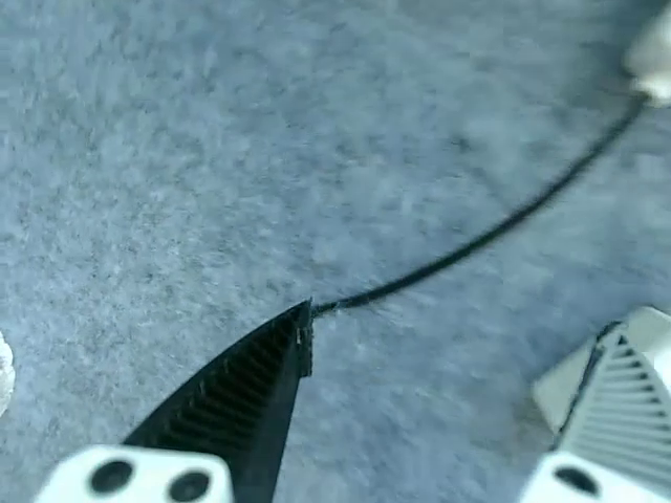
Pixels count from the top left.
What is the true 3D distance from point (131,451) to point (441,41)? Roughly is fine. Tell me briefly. About 16 centimeters, straight-line.
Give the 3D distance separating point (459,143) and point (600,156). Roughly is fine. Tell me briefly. My estimate is 5 centimeters.
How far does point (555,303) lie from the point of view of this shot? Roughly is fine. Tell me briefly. Roughly 17 centimeters.
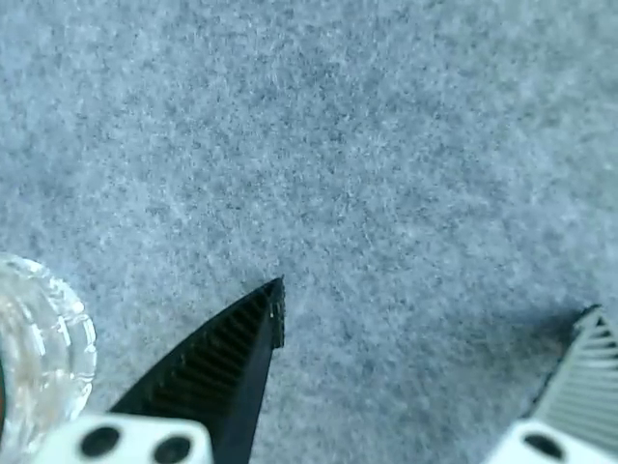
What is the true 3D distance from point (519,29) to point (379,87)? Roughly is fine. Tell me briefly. About 4 centimeters, straight-line.
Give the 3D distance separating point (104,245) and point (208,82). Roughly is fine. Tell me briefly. My estimate is 6 centimeters.
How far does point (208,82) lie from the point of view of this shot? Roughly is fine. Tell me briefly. Roughly 14 centimeters.
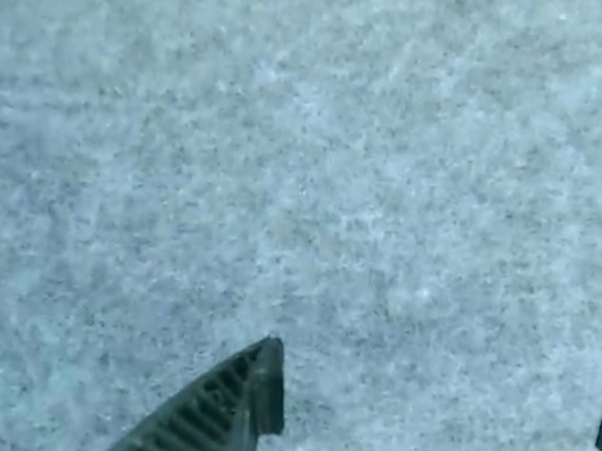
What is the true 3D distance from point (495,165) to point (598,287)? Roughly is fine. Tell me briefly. About 4 centimeters, straight-line.
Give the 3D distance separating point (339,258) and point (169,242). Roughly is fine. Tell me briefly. My estimate is 5 centimeters.
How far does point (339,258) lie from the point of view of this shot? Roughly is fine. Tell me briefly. Roughly 15 centimeters.
